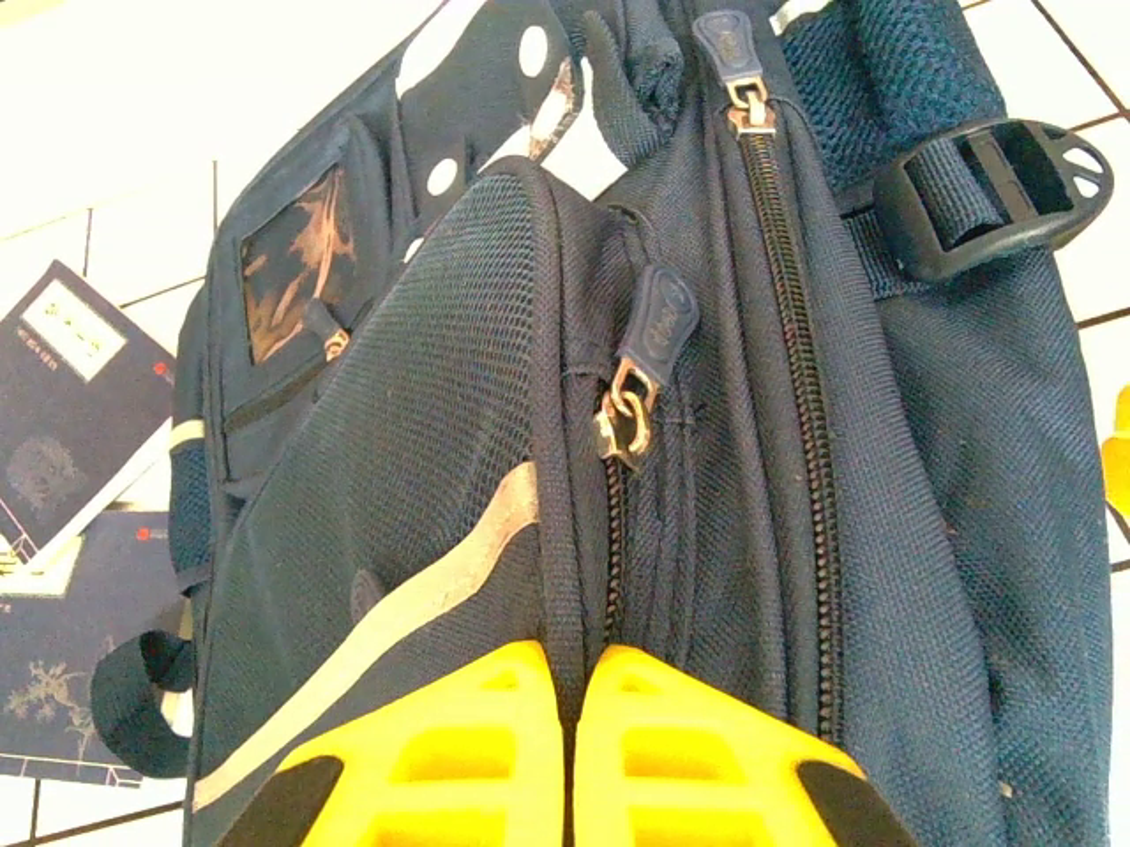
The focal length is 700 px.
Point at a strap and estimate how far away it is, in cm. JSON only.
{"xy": [154, 662], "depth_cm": 32.8}
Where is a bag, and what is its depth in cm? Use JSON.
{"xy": [641, 325], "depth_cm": 12.3}
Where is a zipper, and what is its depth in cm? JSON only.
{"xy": [754, 119], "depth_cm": 14.9}
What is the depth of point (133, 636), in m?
0.347
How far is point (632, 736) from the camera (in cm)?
7.0
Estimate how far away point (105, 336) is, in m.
0.431
